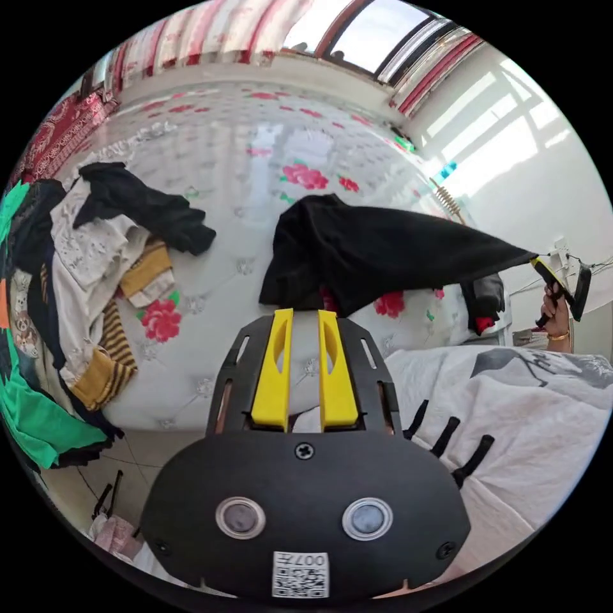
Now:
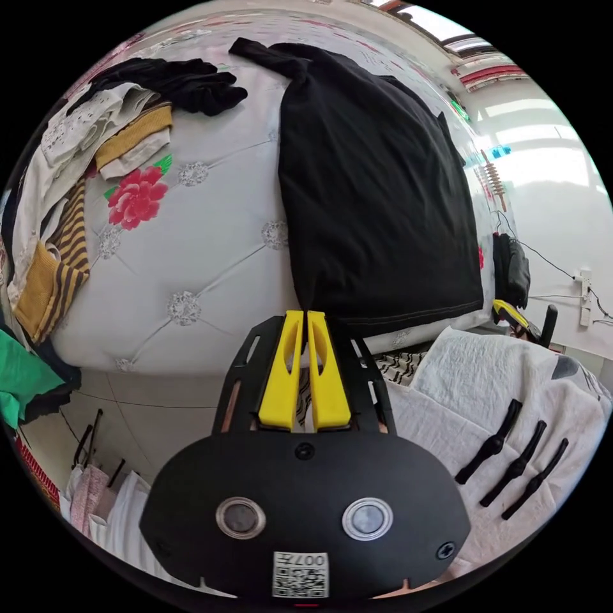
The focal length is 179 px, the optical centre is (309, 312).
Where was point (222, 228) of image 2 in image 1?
[220, 340]
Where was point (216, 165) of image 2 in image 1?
[208, 297]
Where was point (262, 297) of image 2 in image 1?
hidden
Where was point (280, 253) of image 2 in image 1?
hidden
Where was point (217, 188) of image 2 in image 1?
[212, 314]
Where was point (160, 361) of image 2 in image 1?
[192, 420]
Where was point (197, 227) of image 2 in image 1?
[206, 340]
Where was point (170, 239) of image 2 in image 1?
[191, 349]
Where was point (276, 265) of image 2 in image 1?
hidden
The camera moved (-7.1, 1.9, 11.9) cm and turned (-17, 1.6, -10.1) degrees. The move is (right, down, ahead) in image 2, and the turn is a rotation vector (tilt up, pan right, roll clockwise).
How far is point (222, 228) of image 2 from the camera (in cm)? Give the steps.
Same point in image 1: (220, 340)
Lens distortion: too large to triangulate
Depth ≈ 15.3 cm
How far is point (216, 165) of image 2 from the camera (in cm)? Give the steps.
Same point in image 1: (208, 297)
Lens distortion: too large to triangulate
Depth ≈ 13.9 cm
